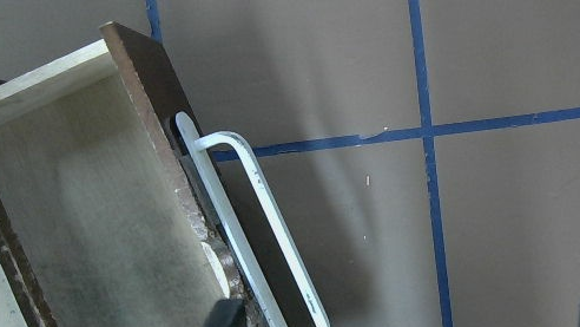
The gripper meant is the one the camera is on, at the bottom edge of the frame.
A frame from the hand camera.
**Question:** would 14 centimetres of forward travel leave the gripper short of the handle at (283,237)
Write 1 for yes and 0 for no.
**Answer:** 1

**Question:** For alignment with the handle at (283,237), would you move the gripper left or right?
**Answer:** left

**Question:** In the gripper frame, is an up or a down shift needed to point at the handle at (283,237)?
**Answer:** down

